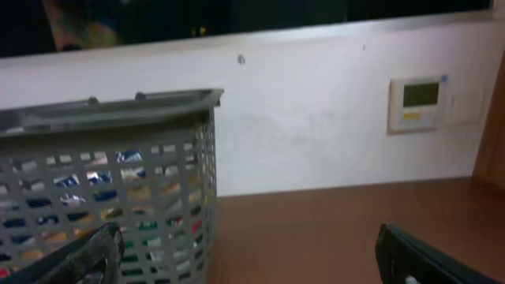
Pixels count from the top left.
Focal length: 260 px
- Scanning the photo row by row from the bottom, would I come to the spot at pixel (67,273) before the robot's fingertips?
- Yes
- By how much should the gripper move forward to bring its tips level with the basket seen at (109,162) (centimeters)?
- Approx. 15.8 centimeters
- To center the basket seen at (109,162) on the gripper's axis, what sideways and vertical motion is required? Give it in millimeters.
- 147 millimeters to the left and 58 millimeters down
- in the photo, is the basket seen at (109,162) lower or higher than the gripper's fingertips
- Higher
